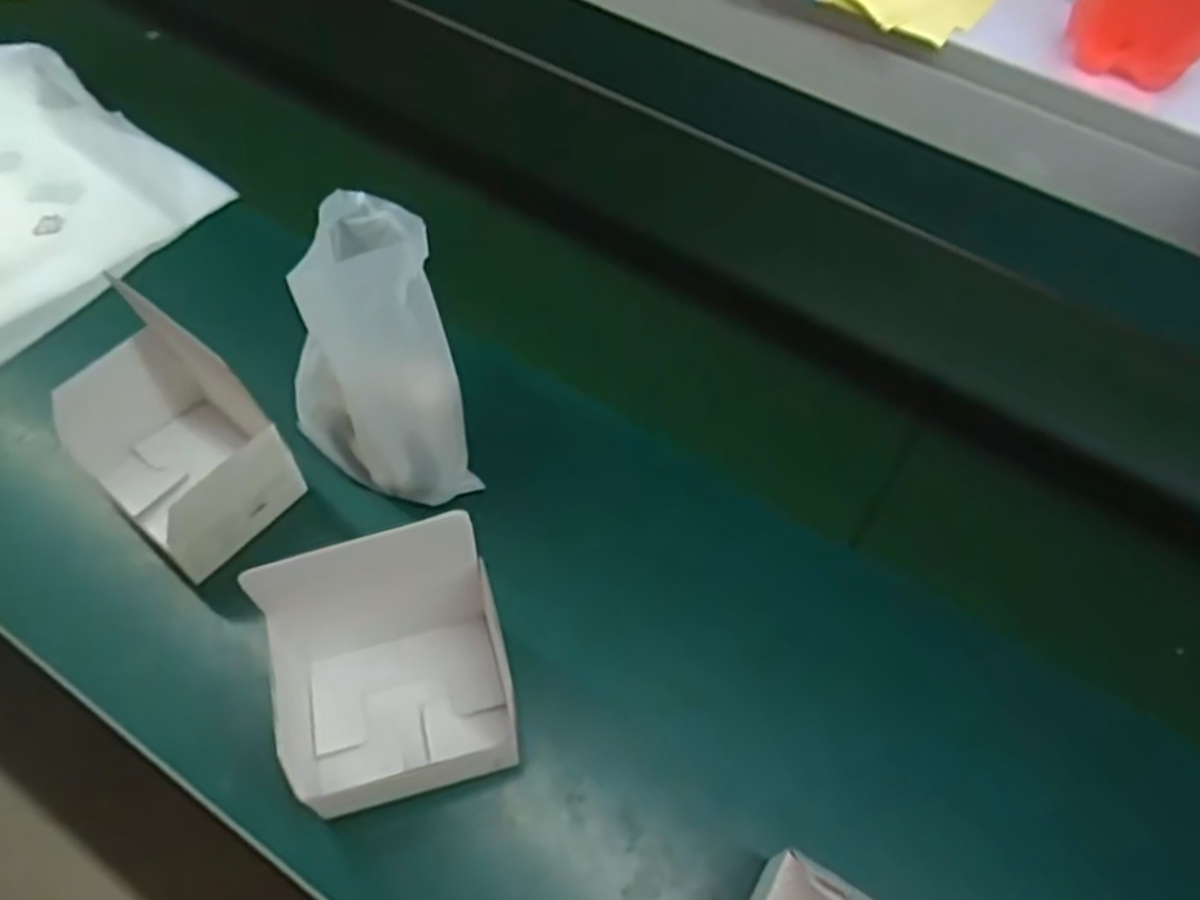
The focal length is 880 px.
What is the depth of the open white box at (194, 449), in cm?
72.7
